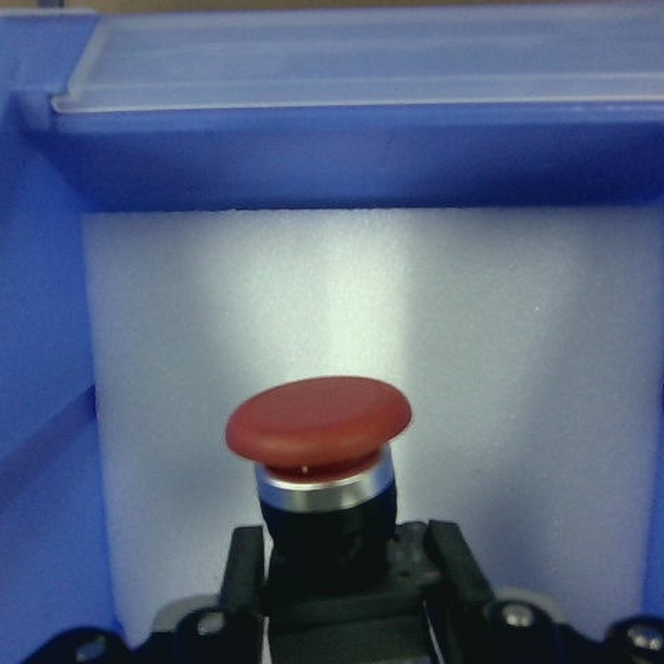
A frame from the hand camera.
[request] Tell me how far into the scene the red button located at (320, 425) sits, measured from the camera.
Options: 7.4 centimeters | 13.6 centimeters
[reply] 13.6 centimeters
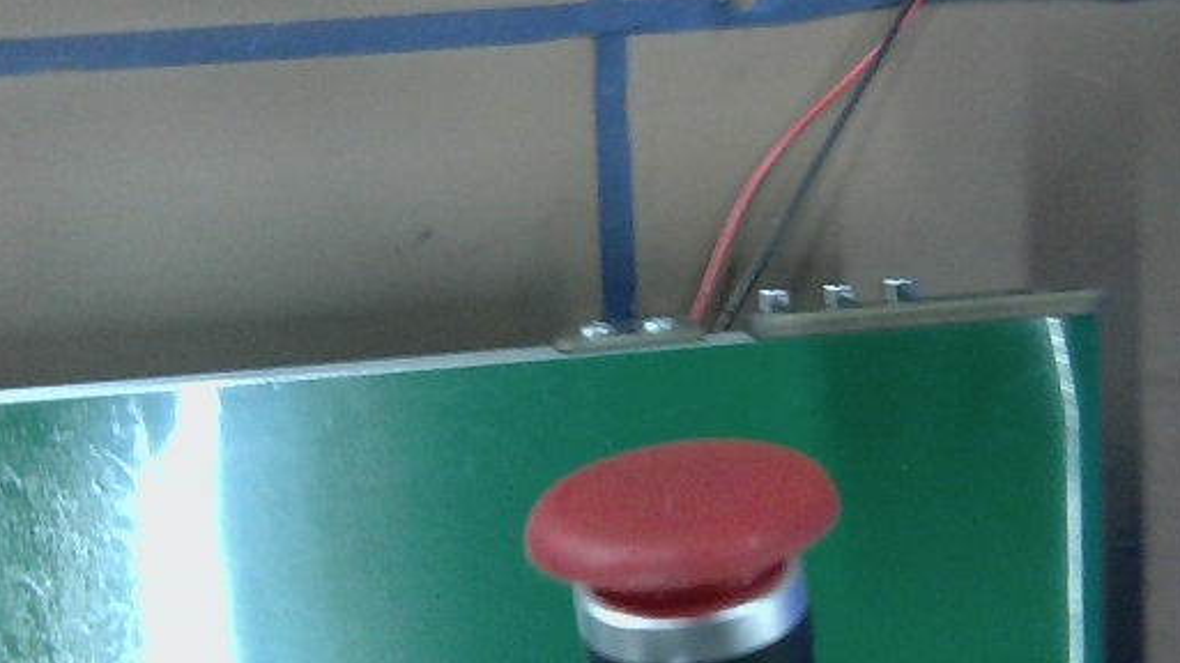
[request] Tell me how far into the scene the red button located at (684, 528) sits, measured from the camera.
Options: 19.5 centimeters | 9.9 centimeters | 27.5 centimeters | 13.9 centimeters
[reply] 13.9 centimeters
